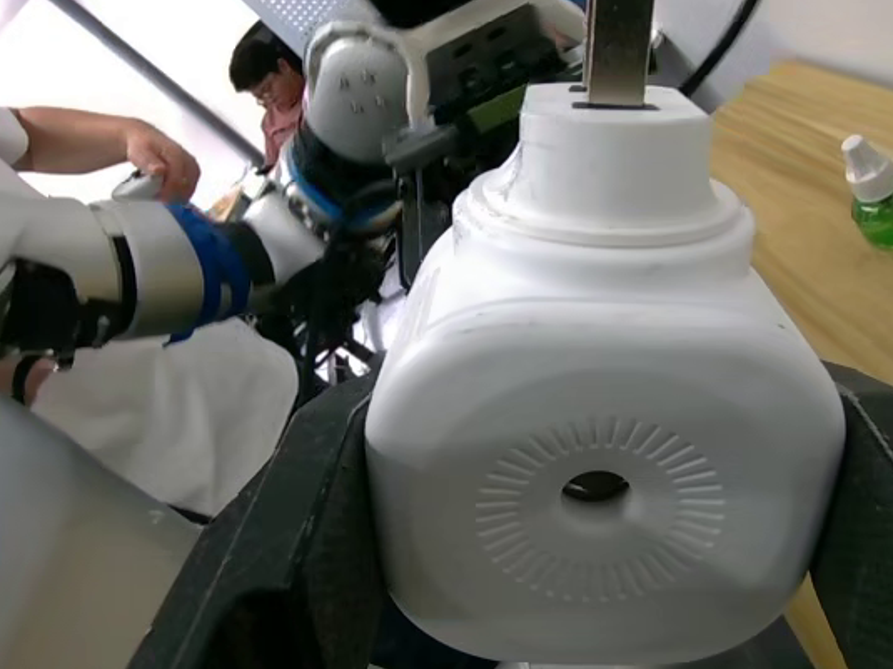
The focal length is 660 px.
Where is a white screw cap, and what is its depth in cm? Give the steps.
Location: (872, 177)
Edge pixels: (841, 147), (888, 194)
Size in pixels = √((888 − 841)² + (194 − 147)²) = 66 px
True size ≈ 4.4 cm
Depth = focal length × true size ÷ size in pixels = 660 × 4.4 ÷ 66 = 44.0 cm
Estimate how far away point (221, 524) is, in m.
0.063
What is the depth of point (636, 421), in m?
0.072
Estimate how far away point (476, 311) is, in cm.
7.0
